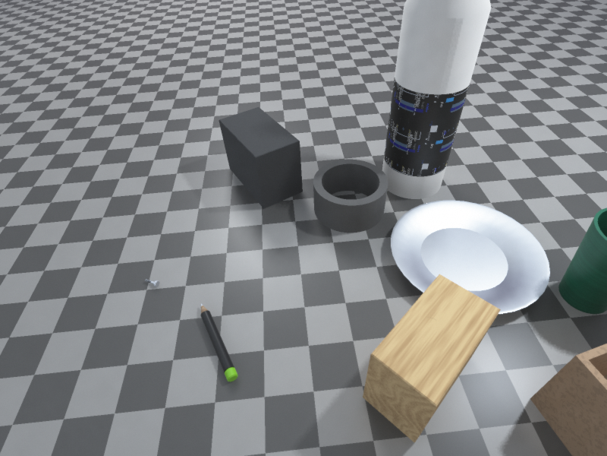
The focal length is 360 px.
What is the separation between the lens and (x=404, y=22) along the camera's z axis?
39.3 centimetres

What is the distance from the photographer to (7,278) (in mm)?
451

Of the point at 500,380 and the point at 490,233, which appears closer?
the point at 500,380

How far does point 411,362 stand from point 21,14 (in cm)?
177.1

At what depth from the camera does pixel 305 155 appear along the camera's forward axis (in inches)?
24.04

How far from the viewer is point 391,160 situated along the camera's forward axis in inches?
19.79

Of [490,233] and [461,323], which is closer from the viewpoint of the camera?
[461,323]

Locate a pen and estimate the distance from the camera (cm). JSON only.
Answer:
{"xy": [218, 345], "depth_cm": 36.4}

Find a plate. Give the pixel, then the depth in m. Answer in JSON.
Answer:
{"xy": [471, 252], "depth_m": 0.442}

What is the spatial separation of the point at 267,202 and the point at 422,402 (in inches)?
13.11

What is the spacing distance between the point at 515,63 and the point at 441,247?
0.64 m

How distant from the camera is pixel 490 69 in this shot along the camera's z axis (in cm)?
81.6

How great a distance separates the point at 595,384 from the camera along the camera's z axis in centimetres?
25.6

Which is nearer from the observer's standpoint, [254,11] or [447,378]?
[447,378]

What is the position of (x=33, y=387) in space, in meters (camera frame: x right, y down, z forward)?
(-0.261, 0.155, 0.353)

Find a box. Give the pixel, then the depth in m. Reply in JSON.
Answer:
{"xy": [262, 156], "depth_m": 0.463}

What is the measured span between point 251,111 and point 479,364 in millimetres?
437

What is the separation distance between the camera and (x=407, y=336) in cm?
28.0

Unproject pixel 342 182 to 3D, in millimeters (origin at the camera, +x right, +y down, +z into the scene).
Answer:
(57, -66, 529)

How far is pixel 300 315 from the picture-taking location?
0.40 metres
